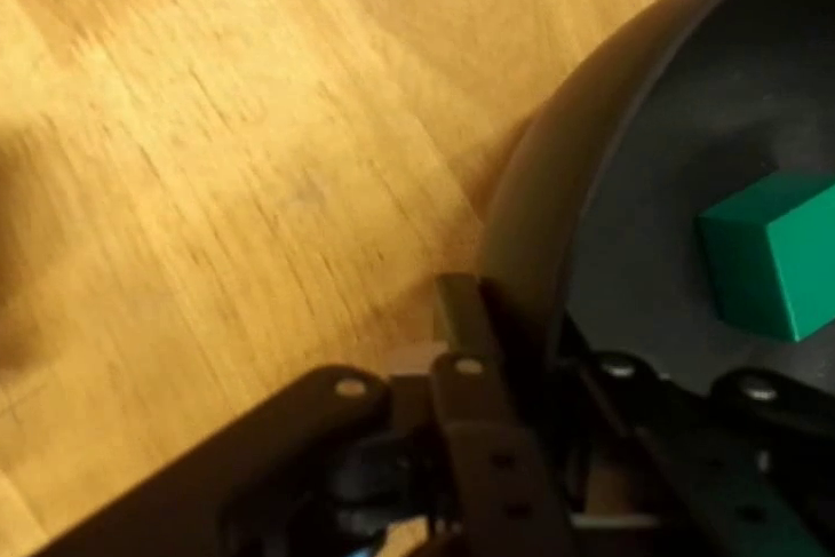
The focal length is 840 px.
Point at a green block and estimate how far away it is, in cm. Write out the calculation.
Pixel: (786, 247)
Opposite edges: (768, 175), (809, 334)
Span in pixels = sqrt((809 - 768)^2 + (334 - 175)^2) = 164 px
True span ≈ 3.8 cm
Depth = focal length * true span / span in pixels = 840 * 3.8 / 164 = 19.5 cm
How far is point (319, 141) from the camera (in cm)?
23.5
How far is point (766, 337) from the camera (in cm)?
21.1
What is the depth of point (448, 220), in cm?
23.9
